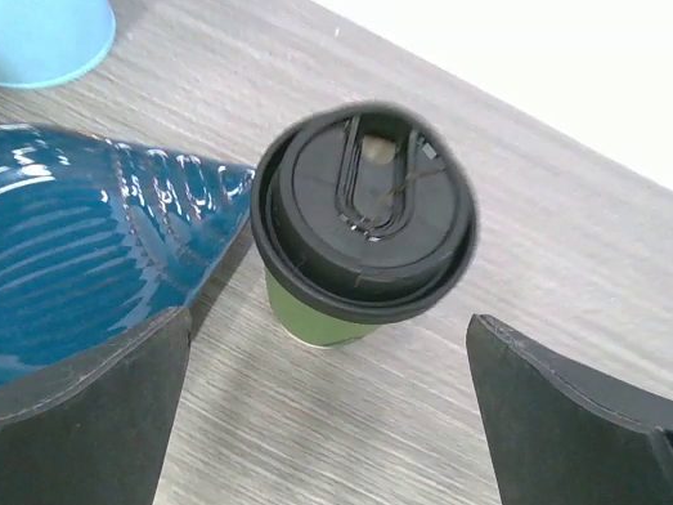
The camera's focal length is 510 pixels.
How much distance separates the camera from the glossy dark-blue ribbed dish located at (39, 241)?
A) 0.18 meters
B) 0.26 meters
B) 0.26 meters
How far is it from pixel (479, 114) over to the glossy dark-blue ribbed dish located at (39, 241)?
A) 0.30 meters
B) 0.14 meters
A) 0.30 meters
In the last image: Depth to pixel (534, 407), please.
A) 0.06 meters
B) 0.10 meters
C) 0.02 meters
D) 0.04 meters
B) 0.10 meters
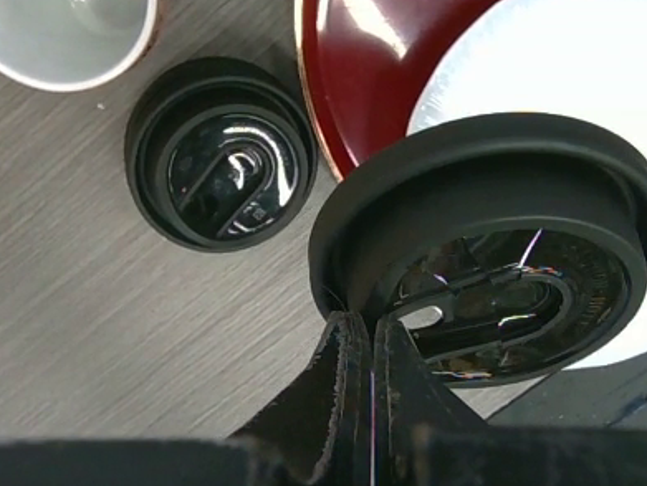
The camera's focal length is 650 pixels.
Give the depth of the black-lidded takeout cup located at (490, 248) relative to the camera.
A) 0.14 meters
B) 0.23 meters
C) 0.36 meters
A) 0.14 meters
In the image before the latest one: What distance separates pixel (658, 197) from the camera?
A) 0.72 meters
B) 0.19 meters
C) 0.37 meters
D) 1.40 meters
C) 0.37 meters
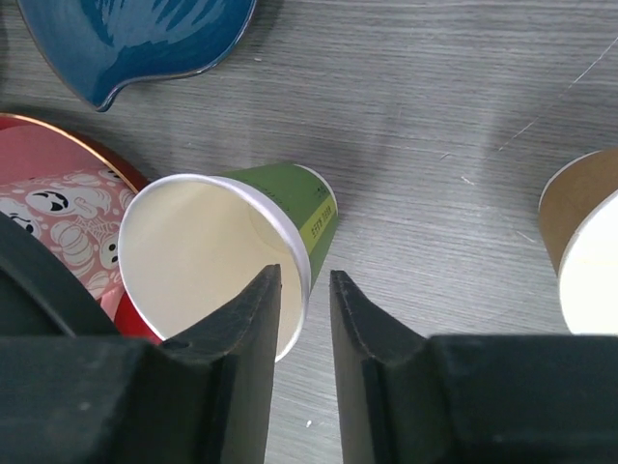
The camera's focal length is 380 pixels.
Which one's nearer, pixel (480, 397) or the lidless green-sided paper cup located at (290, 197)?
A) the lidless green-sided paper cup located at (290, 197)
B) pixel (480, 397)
B) pixel (480, 397)
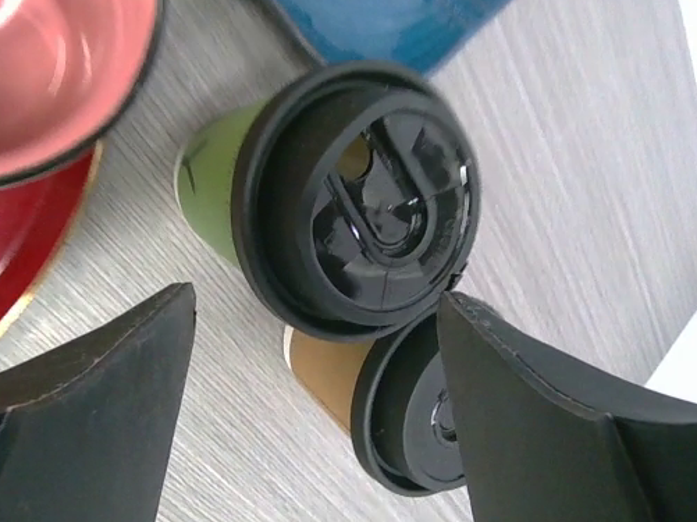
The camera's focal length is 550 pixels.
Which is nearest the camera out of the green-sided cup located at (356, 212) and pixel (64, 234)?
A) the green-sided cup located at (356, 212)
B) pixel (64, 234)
A) the green-sided cup located at (356, 212)
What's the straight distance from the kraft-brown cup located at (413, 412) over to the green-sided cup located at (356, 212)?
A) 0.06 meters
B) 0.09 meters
B) 0.09 meters
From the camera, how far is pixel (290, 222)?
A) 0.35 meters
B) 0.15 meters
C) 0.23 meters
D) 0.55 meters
B) 0.15 meters
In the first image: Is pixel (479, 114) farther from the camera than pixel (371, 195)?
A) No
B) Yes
B) Yes
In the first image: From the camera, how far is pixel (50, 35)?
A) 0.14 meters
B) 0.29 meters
B) 0.29 meters
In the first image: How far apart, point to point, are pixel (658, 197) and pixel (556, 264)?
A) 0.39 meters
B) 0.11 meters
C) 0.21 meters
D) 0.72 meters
B) 0.11 meters
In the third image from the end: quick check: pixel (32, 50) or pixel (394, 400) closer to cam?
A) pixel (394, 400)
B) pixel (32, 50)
A) pixel (394, 400)
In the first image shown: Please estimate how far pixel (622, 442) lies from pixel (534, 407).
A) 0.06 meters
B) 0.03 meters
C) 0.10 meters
B) 0.03 meters
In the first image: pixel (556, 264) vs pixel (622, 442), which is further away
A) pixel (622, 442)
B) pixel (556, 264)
B) pixel (556, 264)
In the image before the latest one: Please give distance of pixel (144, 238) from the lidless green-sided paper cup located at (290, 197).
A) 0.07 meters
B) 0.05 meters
A) 0.07 meters
